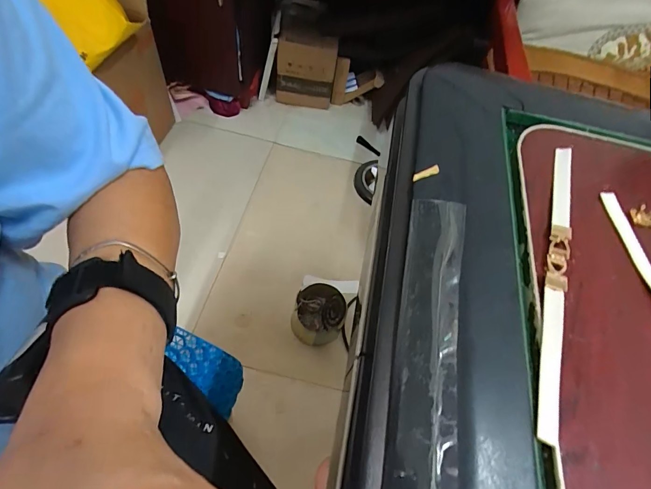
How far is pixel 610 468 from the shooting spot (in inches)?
6.74

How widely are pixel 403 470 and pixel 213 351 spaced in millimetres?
369

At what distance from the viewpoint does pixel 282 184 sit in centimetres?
115.6

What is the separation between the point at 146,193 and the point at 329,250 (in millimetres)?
1048

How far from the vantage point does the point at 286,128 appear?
1315 mm

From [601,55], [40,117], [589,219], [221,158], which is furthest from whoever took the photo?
[221,158]

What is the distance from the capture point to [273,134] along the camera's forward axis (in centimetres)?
131.7

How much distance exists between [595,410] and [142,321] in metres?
0.234

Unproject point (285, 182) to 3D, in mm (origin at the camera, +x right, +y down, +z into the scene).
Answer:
(-127, -196, 1155)

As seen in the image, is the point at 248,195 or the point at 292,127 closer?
the point at 248,195

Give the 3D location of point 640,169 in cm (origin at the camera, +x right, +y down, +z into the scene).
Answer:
(24.4, -5.8, 28.5)

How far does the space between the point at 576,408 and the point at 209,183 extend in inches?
42.56

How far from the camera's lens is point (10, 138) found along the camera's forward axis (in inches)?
7.52

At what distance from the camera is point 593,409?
18.7 cm

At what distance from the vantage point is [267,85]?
1334mm

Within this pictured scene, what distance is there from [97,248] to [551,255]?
0.898ft

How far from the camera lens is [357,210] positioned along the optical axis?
1.205 m

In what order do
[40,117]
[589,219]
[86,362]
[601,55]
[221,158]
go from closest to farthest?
[86,362], [40,117], [589,219], [601,55], [221,158]

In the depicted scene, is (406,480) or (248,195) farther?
(248,195)

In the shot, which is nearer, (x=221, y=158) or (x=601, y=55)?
(x=601, y=55)

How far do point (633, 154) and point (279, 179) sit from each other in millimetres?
948

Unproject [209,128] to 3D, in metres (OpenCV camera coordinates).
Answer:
(-0.413, -0.413, 1.315)

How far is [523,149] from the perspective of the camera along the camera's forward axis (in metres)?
0.288
